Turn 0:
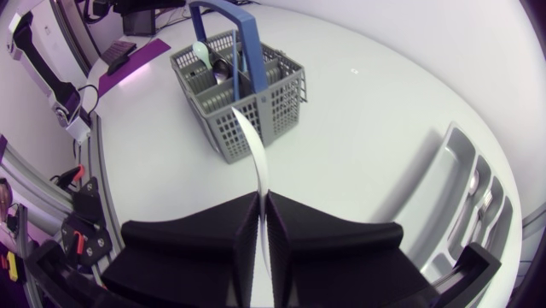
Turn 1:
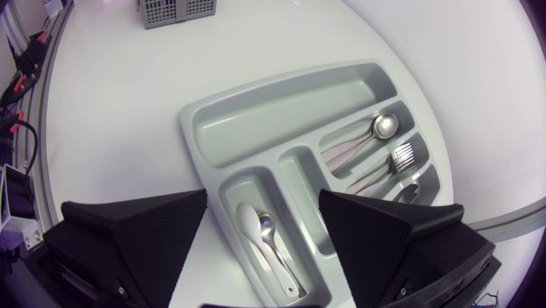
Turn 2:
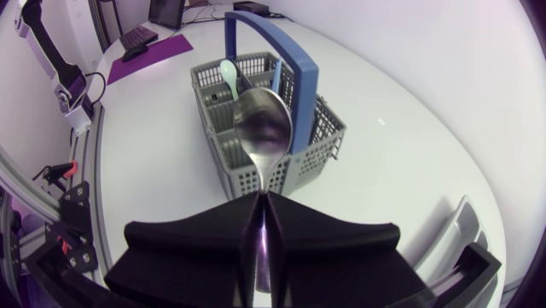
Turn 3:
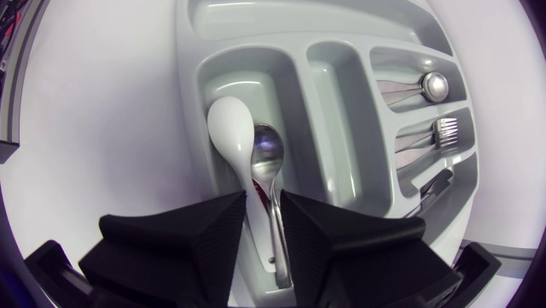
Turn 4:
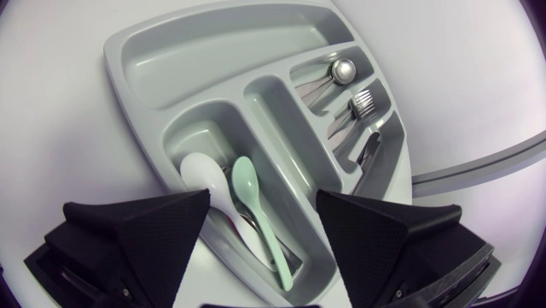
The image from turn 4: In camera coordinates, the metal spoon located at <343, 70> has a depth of 29 centimeters.
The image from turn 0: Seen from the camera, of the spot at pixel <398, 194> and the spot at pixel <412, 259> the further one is the spot at pixel <398, 194>.
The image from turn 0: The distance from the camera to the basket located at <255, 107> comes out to 24 centimeters.
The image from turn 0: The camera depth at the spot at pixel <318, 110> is 36 centimeters.
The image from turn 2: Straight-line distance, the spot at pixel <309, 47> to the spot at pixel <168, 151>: 59 centimeters.
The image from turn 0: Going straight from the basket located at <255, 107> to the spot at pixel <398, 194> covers 26 centimeters.
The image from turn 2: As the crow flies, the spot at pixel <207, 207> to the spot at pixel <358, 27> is 77 centimeters.
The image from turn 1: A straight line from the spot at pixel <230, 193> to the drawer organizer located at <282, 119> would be 12 centimeters long.
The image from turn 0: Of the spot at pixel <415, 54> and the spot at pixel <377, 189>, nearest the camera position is the spot at pixel <377, 189>.
